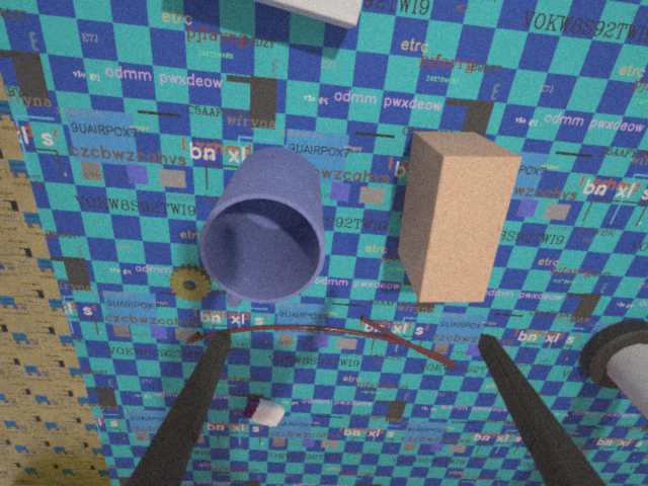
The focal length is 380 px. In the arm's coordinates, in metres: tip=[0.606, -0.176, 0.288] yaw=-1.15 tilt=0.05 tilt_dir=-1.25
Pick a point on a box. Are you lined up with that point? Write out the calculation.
Box: at (455, 214)
Going straight down, the gripper lands at: (329, 172)
Offset right in the picture ≈ 0.083 m
Offset up in the picture ≈ -0.004 m
Picture right, in the arm's axes = (cos(yaw), sin(yaw)) = (cos(-1.15), sin(-1.15)) = (0.408, -0.913)
Picture up, in the arm's axes = (-sin(yaw), cos(yaw)) = (0.913, 0.408)
Move = offset right × picture right + offset up × picture up = 0.083 × (0.408, -0.913) + (-0.004) × (0.913, 0.408) = (0.030, -0.077) m
Goal = tip + move = (0.606, -0.176) + (0.030, -0.077) = (0.636, -0.253) m
Length of the move = √(0.030² + (-0.077)²) = 0.083 m
Lined up (within 0.02 m)? 0.083 ≥ 0.02, so no
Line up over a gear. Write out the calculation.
Gear: at (192, 275)
Going straight down, the gripper lands at: (329, 172)
Offset right in the picture ≈ -0.131 m
Offset up in the picture ≈ -0.100 m
Picture right, in the arm's axes = (cos(yaw), sin(yaw)) = (cos(-1.15), sin(-1.15)) = (0.408, -0.913)
Picture up, in the arm's axes = (-sin(yaw), cos(yaw)) = (0.913, 0.408)
Move = offset right × picture right + offset up × picture up = -0.131 × (0.408, -0.913) + (-0.100) × (0.913, 0.408) = (-0.145, 0.079) m
Goal = tip + move = (0.606, -0.176) + (-0.145, 0.079) = (0.461, -0.097) m
Length of the move = √((-0.145)² + 0.079²) = 0.165 m
Lined up before the move (within 0.02 m)? 0.165 ≥ 0.02, so no
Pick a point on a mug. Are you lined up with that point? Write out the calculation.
Mug: at (266, 231)
Going straight down, the gripper lands at: (329, 172)
Offset right in the picture ≈ -0.057 m
Offset up in the picture ≈ -0.051 m
Picture right, in the arm's axes = (cos(yaw), sin(yaw)) = (cos(-1.15), sin(-1.15)) = (0.408, -0.913)
Picture up, in the arm's axes = (-sin(yaw), cos(yaw)) = (0.913, 0.408)
Move = offset right × picture right + offset up × picture up = -0.057 × (0.408, -0.913) + (-0.051) × (0.913, 0.408) = (-0.070, 0.031) m
Goal = tip + move = (0.606, -0.176) + (-0.070, 0.031) = (0.536, -0.145) m
Length of the move = √((-0.070)² + 0.031²) = 0.077 m
Lined up (within 0.02 m)? 0.077 ≥ 0.02, so no
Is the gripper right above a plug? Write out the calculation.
Plug: at (263, 412)
Going straight down, the gripper lands at: (329, 172)
Offset right in the picture ≈ -0.075 m
Offset up in the picture ≈ -0.293 m
Picture right, in the arm's axes = (cos(yaw), sin(yaw)) = (cos(-1.15), sin(-1.15)) = (0.408, -0.913)
Picture up, in the arm's axes = (-sin(yaw), cos(yaw)) = (0.913, 0.408)
Move = offset right × picture right + offset up × picture up = -0.075 × (0.408, -0.913) + (-0.293) × (0.913, 0.408) = (-0.298, -0.051) m
Goal = tip + move = (0.606, -0.176) + (-0.298, -0.051) = (0.308, -0.227) m
Length of the move = √((-0.298)² + (-0.051)²) = 0.302 m
Lined up (within 0.02 m)? 0.302 ≥ 0.02, so no
